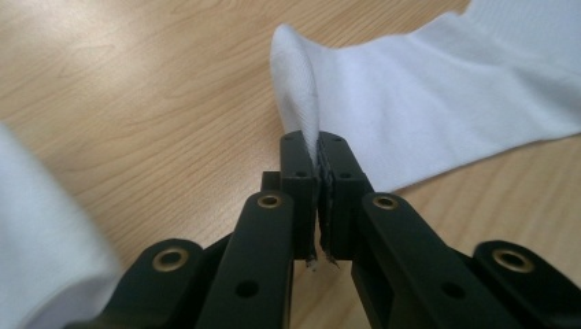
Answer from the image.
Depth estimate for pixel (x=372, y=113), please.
About 146 millimeters
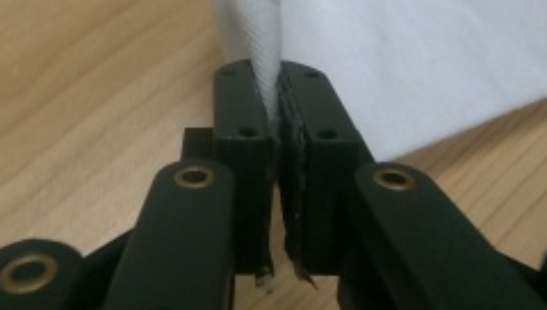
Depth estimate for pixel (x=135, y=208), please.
About 129 millimeters
